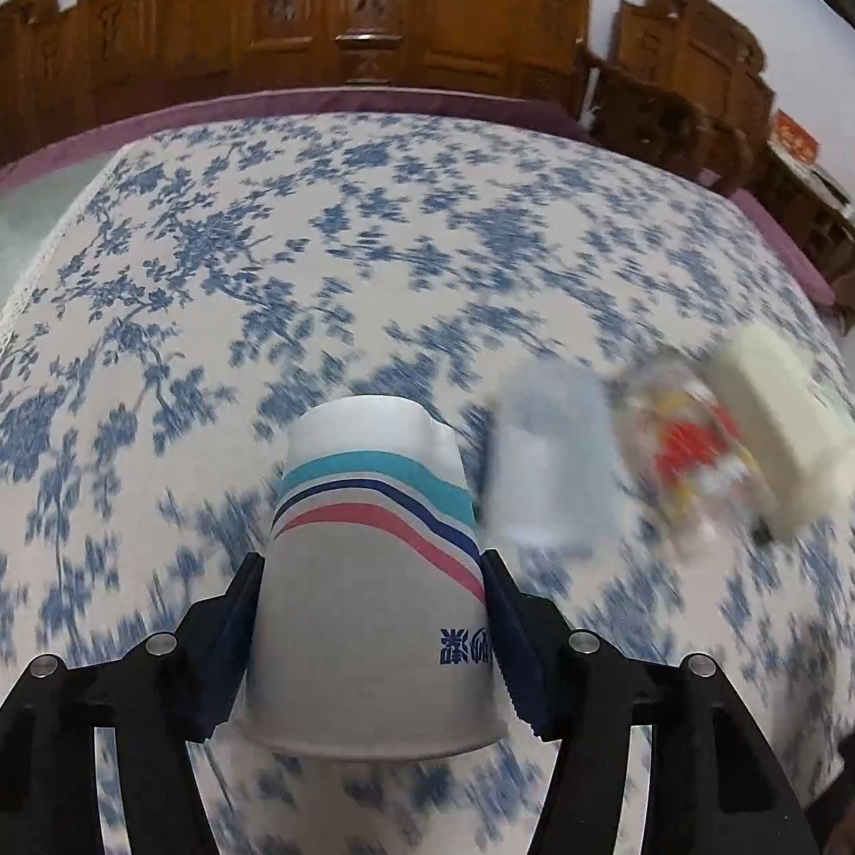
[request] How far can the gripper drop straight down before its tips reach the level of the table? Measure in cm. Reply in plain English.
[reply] I'd estimate 5.5 centimetres.
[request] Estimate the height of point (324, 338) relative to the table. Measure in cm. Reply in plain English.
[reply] Its height is 0.0 centimetres.
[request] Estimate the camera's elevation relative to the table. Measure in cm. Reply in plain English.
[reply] It's 18.7 centimetres up.
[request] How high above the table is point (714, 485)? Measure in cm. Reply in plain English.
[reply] Its height is 5.3 centimetres.
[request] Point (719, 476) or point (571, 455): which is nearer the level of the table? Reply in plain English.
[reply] Point (571, 455) is lower.
